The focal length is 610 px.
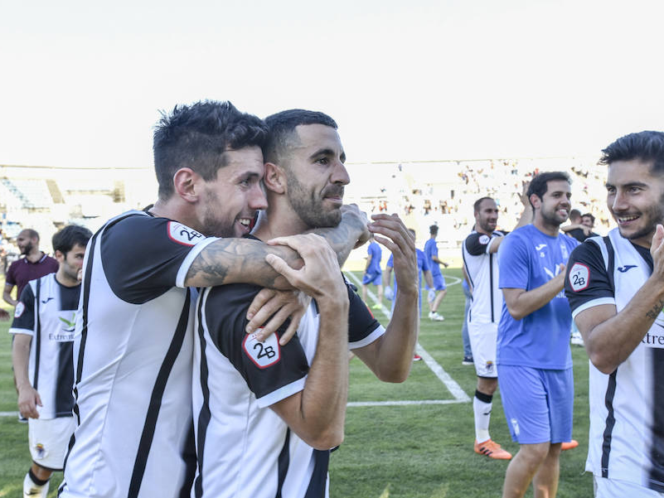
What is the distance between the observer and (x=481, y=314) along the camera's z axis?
752 cm

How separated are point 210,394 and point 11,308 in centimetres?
2003

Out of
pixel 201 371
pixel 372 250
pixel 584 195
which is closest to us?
pixel 201 371

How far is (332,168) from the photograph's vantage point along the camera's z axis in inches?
96.5

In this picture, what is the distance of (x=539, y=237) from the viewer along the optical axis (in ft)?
16.7

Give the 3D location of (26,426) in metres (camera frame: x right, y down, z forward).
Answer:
(-3.92, 2.28, 7.70)

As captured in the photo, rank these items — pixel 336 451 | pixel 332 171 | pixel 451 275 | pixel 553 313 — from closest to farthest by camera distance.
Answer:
pixel 332 171, pixel 553 313, pixel 336 451, pixel 451 275

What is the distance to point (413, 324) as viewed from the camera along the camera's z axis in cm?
266

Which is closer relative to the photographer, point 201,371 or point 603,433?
point 201,371

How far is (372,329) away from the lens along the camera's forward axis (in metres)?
2.81

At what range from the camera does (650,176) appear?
9.74ft

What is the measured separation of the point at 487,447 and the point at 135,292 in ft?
17.1

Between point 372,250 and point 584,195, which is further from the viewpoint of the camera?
point 584,195

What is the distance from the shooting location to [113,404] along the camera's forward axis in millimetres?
2160

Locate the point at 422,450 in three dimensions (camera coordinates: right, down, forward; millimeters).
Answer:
(950, 2120, 6422)

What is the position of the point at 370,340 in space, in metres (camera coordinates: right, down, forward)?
(0.18, 0.42, 2.81)

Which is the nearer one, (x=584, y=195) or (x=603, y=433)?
(x=603, y=433)

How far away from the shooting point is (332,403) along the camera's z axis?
5.84 feet

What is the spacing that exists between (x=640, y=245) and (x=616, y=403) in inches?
30.1

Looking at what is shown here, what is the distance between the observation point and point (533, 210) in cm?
564

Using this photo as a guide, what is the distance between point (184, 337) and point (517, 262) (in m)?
3.45

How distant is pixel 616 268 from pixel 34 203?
49.0 meters

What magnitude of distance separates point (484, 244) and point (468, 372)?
3213 mm
